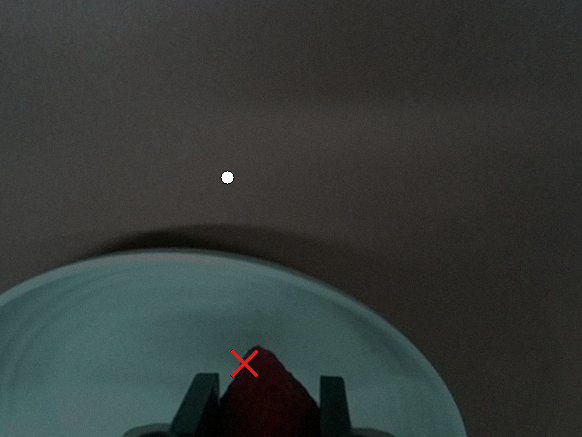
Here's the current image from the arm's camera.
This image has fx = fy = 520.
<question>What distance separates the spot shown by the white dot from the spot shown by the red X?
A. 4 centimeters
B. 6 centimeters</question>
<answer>B</answer>
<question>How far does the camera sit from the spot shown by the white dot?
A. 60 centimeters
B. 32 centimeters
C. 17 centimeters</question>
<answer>C</answer>
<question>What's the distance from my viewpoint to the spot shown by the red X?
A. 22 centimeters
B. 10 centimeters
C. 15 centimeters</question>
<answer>C</answer>
